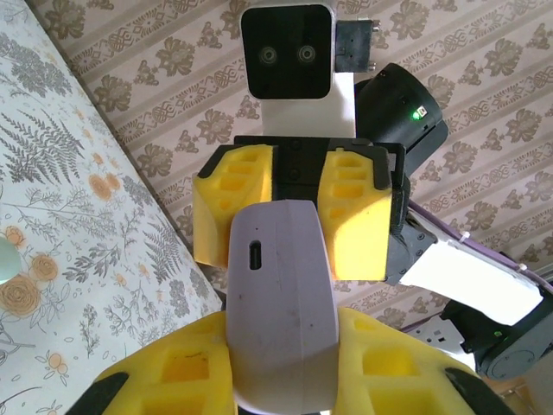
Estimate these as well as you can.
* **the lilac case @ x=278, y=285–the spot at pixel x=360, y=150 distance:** 4 inches
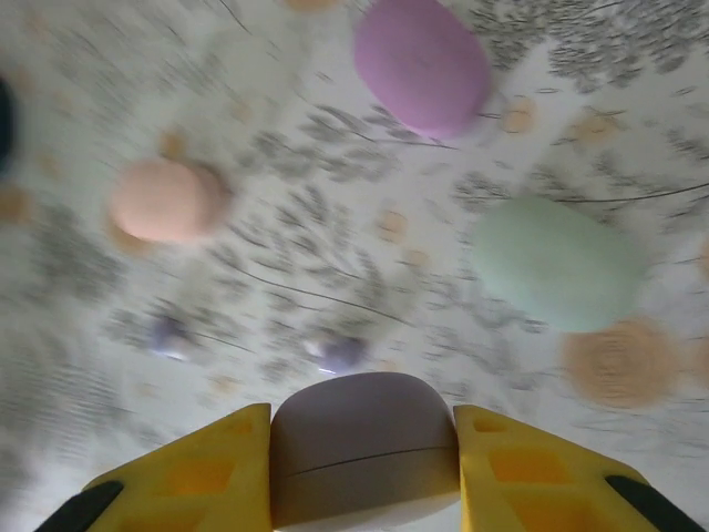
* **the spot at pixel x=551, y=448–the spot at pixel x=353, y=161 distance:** 6 inches
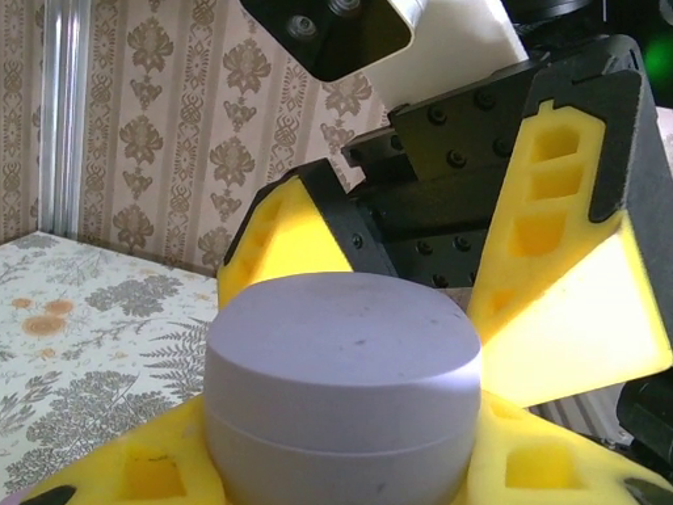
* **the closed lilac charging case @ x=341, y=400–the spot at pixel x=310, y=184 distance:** 5 inches
